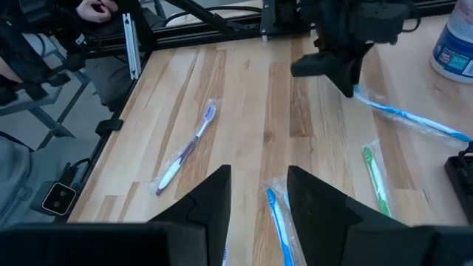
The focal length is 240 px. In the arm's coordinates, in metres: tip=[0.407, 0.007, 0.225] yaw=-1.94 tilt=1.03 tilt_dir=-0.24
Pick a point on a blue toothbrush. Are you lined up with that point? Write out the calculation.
Blue toothbrush: pixel (451, 132)
Going straight down, the gripper lands at: (285, 264)
Error right in the picture ≈ 0.252 m
Error up in the picture ≈ 0.156 m
Picture right, in the arm's axes = (cos(yaw), sin(yaw)) = (cos(-1.94), sin(-1.94)) = (-0.361, -0.933)
Picture up, in the arm's axes = (-sin(yaw), cos(yaw)) = (0.933, -0.361)
Move = error right × picture right + error up × picture up = 0.252 × (-0.361, -0.933) + 0.156 × (0.933, -0.361) = (0.055, -0.291) m
Target = tip + move = (0.407, 0.007) + (0.055, -0.291) = (0.462, -0.284) m
Length of the move = √(0.055² + (-0.291)²) = 0.296 m
Lined up (within 0.02 m)? 0.296 ≥ 0.02, so no
